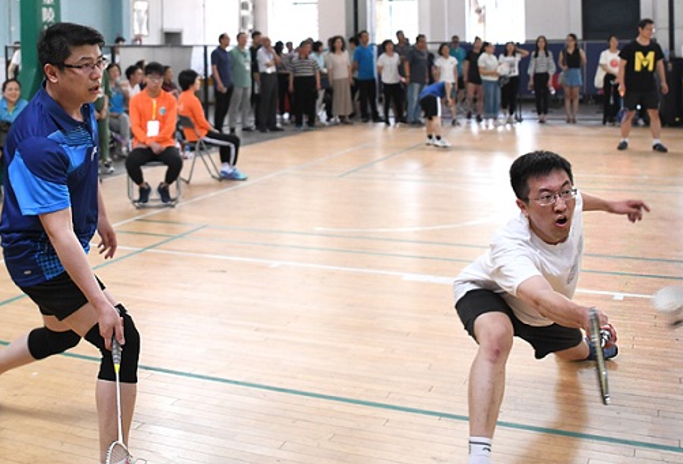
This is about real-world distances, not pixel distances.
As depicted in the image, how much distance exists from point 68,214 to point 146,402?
1.43 metres

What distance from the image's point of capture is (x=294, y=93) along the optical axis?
17.6m

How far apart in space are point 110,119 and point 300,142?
3369 mm

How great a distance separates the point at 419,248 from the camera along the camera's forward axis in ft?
23.7

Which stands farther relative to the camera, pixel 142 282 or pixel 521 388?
pixel 142 282

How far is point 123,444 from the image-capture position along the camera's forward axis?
3.11 m

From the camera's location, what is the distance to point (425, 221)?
836cm

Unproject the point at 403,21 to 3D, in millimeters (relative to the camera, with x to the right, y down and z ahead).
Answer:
(1792, -6105, 26658)

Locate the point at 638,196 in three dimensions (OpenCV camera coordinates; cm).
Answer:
(304, -36, 946)

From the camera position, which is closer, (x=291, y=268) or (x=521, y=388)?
(x=521, y=388)

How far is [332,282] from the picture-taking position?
6277mm

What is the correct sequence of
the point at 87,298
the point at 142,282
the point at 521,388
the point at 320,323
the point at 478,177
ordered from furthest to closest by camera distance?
the point at 478,177, the point at 142,282, the point at 320,323, the point at 521,388, the point at 87,298

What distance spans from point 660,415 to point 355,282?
2.70 metres

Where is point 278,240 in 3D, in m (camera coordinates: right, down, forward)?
(-0.52, 0.07, 7.65)

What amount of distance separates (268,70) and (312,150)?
11.3 feet

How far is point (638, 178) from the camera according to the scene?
10.6 m

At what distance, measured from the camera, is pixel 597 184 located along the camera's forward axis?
33.9ft

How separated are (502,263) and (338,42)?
51.1ft

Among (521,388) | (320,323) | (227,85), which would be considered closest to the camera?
(521,388)

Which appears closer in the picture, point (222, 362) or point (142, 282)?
point (222, 362)

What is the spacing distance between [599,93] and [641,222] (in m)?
13.5

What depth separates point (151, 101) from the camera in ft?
30.4

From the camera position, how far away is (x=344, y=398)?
4182mm
